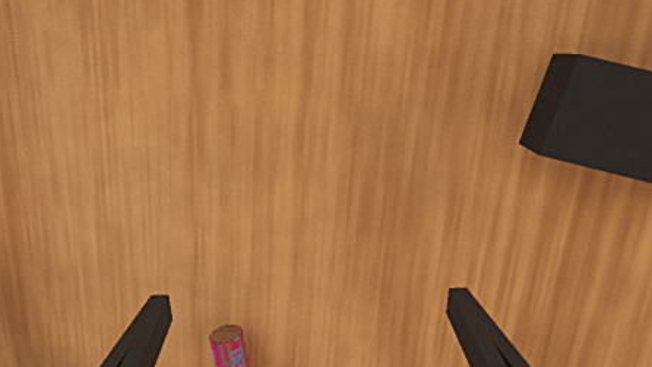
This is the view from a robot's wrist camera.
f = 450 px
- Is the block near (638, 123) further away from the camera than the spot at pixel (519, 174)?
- no
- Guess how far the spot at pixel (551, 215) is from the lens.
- 17.7 centimetres
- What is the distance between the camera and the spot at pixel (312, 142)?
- 17.4 centimetres
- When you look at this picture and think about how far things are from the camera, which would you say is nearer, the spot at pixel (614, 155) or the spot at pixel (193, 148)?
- the spot at pixel (614, 155)
